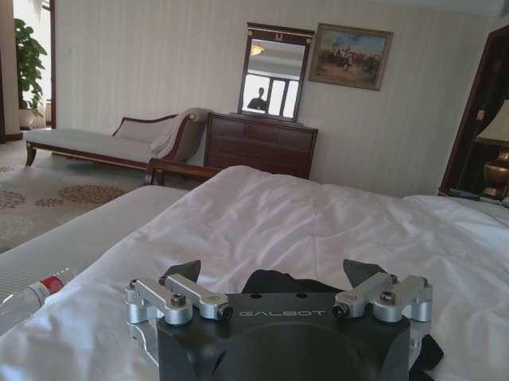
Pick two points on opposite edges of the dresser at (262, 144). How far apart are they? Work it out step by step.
Actual size ≈ 111.4 cm
Edges: (207, 138), (313, 151)
Apparent size = sqrt((313 - 207)^2 + (151 - 138)^2) = 107 px
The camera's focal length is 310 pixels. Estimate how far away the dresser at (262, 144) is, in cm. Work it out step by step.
Depth = focal length * actual size / apparent size = 310 * 111.4 / 107 = 322.7 cm
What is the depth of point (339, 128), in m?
3.559
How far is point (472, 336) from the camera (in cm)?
60.4
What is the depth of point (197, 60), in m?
3.554
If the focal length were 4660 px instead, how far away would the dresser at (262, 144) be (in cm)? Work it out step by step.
Depth = focal length * actual size / apparent size = 4660 * 111.4 / 107 = 4851.6 cm
